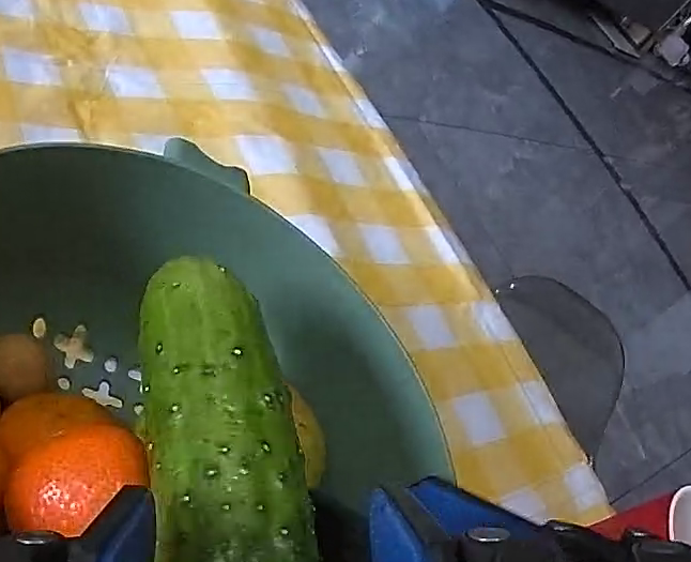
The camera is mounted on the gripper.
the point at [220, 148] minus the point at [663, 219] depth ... -1750mm
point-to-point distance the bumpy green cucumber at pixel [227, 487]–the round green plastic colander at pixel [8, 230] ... 130mm
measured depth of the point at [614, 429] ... 1347mm
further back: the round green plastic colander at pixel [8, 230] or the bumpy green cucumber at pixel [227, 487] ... the round green plastic colander
